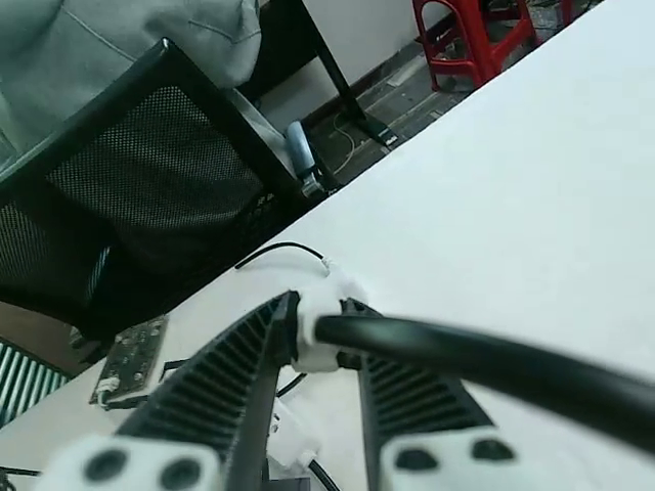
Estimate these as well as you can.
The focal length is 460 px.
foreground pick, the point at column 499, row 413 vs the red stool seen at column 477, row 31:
the point at column 499, row 413
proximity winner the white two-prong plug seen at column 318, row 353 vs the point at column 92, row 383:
the white two-prong plug seen at column 318, row 353
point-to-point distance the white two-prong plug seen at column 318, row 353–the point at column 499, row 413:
0.185 metres
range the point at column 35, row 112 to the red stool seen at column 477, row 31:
1.468 metres
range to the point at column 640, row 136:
0.347 metres
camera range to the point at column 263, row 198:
0.822 metres
